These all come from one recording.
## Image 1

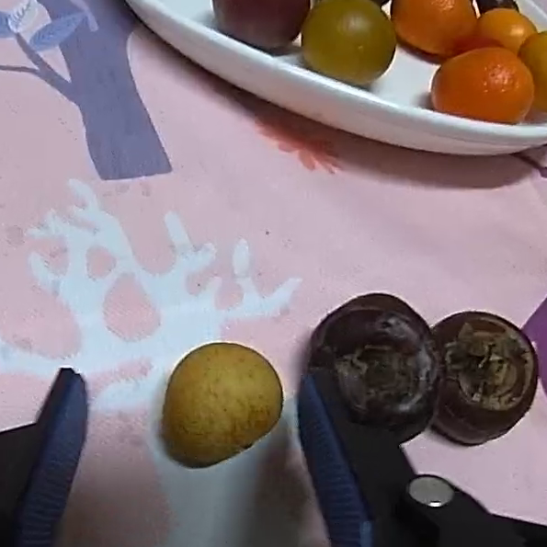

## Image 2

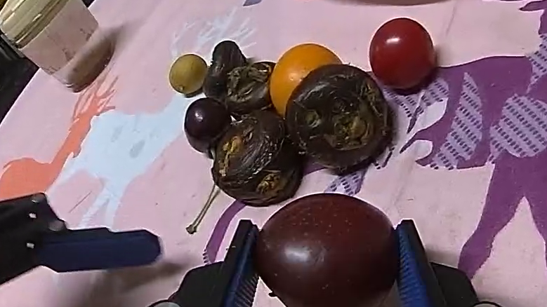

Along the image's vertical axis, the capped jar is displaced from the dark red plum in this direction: up.
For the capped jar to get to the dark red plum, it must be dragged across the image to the right.
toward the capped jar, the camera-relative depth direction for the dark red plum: farther
